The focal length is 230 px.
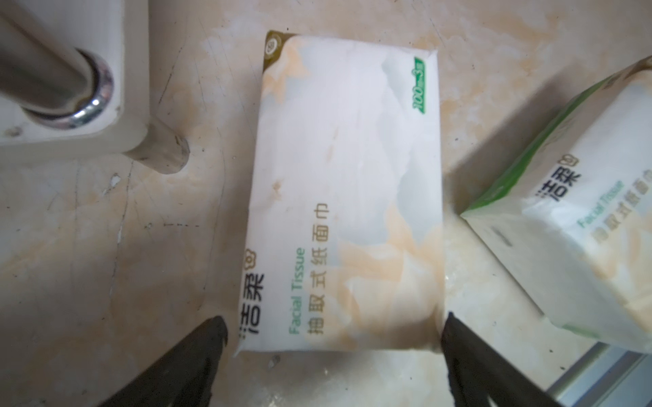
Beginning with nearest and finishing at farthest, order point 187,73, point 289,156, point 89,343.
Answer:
point 289,156 → point 89,343 → point 187,73

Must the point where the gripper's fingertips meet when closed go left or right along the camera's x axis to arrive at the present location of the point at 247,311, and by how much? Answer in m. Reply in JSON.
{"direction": "left", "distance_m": 0.032}

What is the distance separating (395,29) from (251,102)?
12.5 cm

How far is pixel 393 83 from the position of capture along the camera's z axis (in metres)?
0.107

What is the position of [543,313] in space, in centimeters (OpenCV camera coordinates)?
(14.3, 7.1, 15.3)

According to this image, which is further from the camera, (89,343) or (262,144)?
(89,343)

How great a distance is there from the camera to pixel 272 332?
0.085 metres

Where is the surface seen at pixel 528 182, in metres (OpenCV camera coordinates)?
(0.104, -0.009, 0.120)

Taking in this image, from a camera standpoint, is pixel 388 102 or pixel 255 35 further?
pixel 255 35

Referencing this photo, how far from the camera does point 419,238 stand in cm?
9.4

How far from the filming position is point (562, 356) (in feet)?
0.489

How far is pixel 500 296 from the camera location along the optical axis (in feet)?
0.499

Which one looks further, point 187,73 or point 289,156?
point 187,73

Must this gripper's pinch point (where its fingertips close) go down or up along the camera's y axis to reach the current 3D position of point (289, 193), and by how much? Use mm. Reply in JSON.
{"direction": "up", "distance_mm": 53}

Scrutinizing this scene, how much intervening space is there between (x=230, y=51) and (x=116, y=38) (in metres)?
0.086

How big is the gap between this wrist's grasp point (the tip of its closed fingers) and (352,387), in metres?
0.067

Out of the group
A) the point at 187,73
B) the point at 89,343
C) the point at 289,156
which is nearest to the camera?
the point at 289,156

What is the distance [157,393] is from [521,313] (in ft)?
0.647

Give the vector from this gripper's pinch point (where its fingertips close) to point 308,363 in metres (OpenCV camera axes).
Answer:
(-0.013, 0.039, 0.040)

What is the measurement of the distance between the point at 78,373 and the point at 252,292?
12.4 centimetres

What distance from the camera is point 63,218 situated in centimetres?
13.6

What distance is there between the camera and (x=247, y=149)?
6.04 inches

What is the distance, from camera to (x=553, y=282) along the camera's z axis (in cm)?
12.6

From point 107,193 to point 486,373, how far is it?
0.668ft

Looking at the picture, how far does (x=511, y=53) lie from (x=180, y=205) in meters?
0.272

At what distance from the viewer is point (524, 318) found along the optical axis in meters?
0.151

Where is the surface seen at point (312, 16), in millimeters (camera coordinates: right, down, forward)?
(-13, -133, 176)
